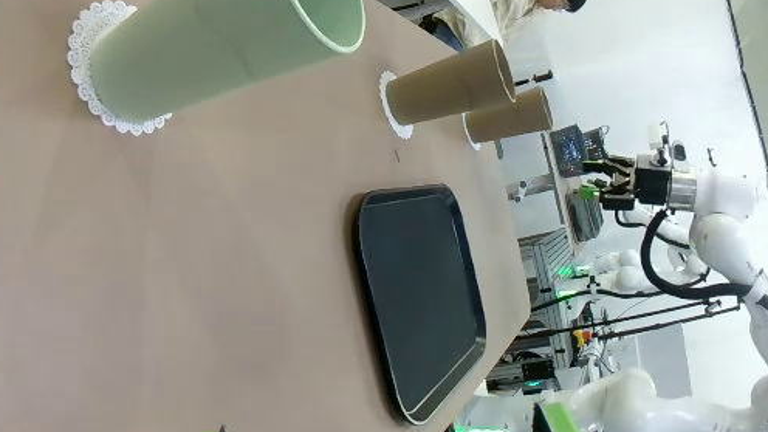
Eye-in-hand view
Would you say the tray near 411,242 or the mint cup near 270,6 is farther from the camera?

tray

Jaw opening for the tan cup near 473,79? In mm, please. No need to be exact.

74

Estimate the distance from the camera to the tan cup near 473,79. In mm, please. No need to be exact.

699

